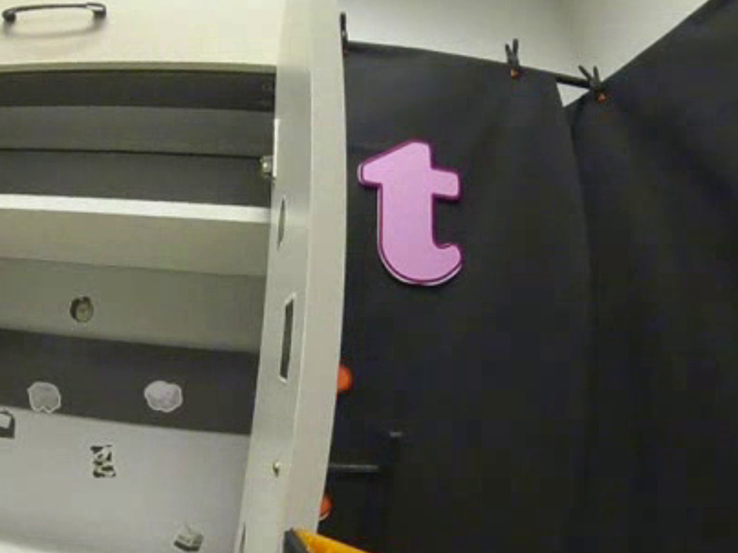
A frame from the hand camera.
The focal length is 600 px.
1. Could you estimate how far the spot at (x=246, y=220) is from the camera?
approximately 0.494 m
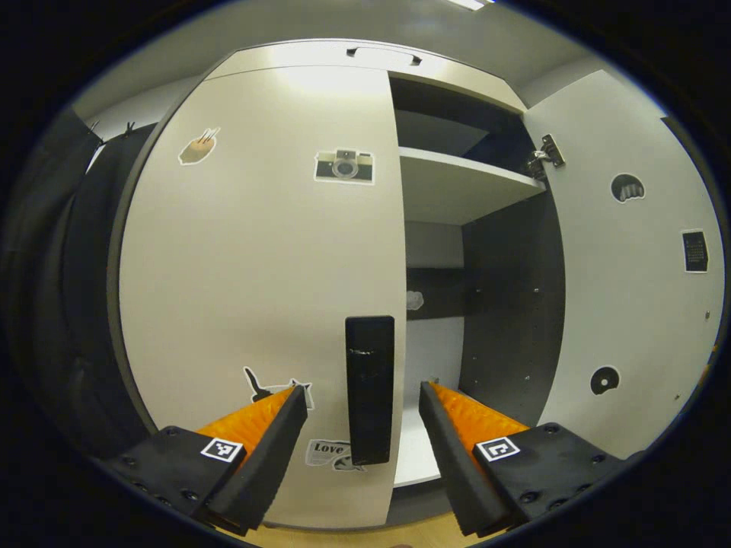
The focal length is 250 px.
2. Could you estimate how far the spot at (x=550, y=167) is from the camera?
approximately 0.231 m
